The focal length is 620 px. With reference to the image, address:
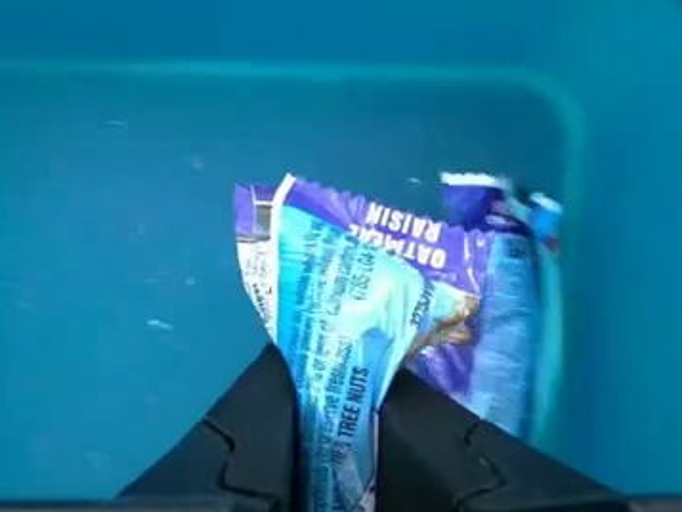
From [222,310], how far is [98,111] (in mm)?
72

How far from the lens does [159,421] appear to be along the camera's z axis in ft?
0.569

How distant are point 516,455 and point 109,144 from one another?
151 millimetres

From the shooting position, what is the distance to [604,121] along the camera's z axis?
0.490 ft

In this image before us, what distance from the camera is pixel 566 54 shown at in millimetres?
151

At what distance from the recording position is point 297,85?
0.565ft

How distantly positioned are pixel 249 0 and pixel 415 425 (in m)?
0.110

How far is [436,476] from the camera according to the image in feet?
0.217

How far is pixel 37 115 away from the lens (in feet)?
0.598

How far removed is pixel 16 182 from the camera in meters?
0.182

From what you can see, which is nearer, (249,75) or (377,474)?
(377,474)

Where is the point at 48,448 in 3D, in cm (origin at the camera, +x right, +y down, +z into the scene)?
(-8.8, 5.8, 17.7)

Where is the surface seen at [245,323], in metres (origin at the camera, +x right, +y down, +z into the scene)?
(-0.027, 0.019, 0.171)

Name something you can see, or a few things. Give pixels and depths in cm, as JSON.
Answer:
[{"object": "purple-and-blue granola bar", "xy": [375, 316], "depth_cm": 8.8}]

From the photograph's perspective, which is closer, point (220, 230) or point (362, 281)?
point (362, 281)

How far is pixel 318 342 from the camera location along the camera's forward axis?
0.086 m

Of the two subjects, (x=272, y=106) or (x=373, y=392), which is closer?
(x=373, y=392)
